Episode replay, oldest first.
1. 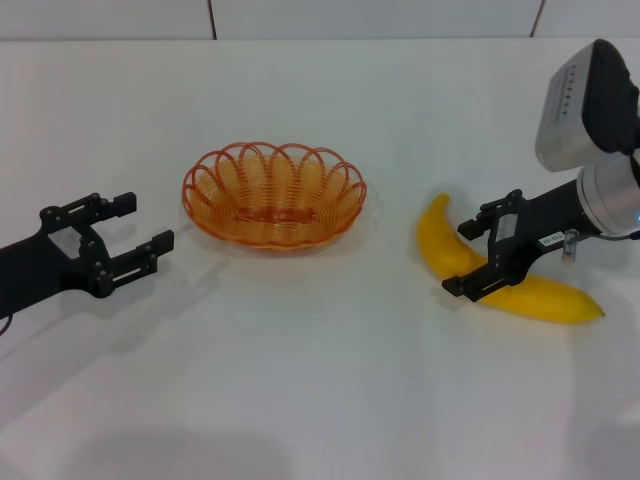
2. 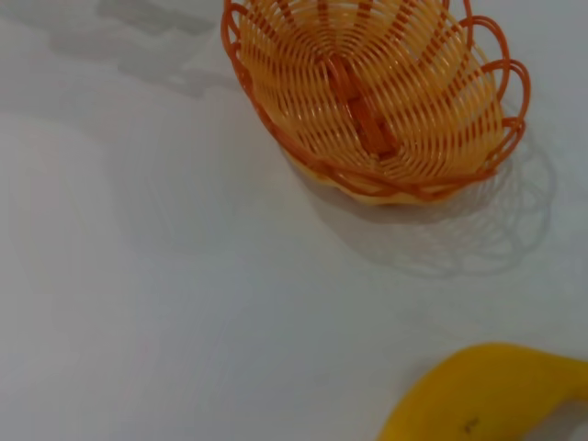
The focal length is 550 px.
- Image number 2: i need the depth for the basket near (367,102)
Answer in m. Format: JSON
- {"estimate_m": 0.297}
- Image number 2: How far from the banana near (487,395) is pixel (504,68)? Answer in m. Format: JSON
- {"estimate_m": 0.154}
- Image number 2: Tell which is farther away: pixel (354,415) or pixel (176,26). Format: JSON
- {"estimate": "pixel (176,26)"}
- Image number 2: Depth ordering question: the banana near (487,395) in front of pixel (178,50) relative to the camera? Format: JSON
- {"estimate": true}
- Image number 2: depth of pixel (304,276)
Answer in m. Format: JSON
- {"estimate_m": 0.247}
